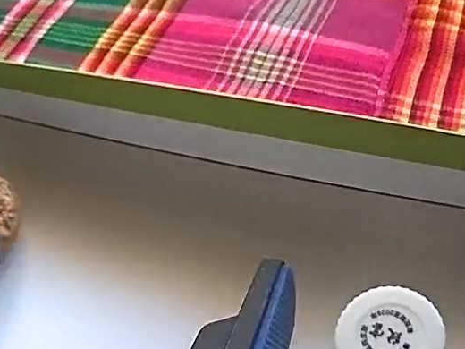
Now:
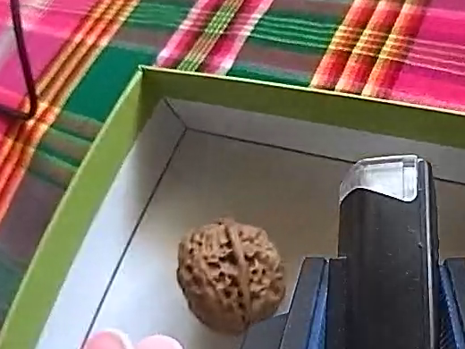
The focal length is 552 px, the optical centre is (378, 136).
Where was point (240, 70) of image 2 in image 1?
[28, 65]
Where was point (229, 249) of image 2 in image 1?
out of view
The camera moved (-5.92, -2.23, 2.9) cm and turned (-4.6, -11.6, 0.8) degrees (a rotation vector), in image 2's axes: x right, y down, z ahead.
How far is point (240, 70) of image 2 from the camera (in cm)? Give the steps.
Match in image 1: (28, 65)
Lens distortion: too large to triangulate
Estimated depth ≈ 20.3 cm
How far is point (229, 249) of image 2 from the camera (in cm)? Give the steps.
Match in image 1: out of view, so can't triangulate
Estimated depth ≈ 13.5 cm
